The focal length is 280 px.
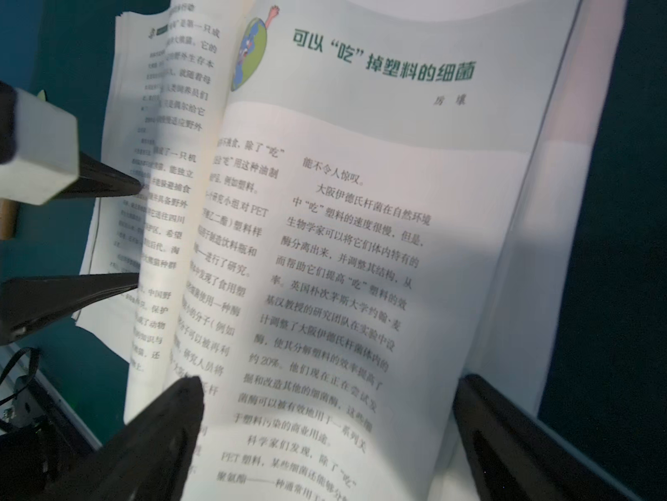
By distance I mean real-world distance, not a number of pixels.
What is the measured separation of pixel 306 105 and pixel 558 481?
137 mm

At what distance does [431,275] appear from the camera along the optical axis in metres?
0.115

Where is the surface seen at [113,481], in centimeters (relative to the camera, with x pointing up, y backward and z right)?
(-4.7, -6.0, -4.8)

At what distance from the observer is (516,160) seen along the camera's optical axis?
0.348 ft

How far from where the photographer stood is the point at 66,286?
6.16 inches

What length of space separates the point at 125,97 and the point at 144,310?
0.643 feet

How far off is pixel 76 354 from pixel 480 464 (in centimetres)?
33.4

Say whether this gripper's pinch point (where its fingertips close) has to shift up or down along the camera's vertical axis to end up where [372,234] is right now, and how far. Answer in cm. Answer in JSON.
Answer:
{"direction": "up", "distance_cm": 5.5}

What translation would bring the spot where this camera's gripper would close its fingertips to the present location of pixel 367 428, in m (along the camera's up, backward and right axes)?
(-0.024, -0.029, 0.014)

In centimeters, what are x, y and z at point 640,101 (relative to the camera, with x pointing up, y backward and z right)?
(4.7, -9.7, 10.3)

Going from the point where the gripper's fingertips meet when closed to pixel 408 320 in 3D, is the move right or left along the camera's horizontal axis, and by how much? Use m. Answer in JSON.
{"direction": "right", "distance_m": 0.030}

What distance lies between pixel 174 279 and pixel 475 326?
160 mm

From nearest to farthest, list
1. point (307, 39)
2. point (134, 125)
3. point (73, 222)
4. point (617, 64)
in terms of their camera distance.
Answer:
point (617, 64) → point (307, 39) → point (134, 125) → point (73, 222)

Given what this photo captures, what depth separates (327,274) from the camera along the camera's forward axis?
12.6cm

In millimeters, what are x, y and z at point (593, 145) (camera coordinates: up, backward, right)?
(34, -101, 91)

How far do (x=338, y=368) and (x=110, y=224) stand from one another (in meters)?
0.242

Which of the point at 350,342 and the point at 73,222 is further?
the point at 73,222

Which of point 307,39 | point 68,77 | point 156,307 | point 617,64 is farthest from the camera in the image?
point 68,77

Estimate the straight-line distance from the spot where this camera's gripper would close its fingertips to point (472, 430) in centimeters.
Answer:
4.6

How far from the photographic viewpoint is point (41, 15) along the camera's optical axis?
14.94 inches

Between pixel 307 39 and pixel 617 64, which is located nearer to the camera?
pixel 617 64

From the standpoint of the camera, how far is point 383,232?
11.9 cm

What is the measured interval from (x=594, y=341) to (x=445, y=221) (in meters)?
0.060

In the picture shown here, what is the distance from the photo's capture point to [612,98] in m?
0.100

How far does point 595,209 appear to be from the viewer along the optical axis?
0.101 m

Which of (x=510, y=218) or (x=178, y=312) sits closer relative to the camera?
(x=510, y=218)

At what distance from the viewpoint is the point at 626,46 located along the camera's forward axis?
9.9 centimetres
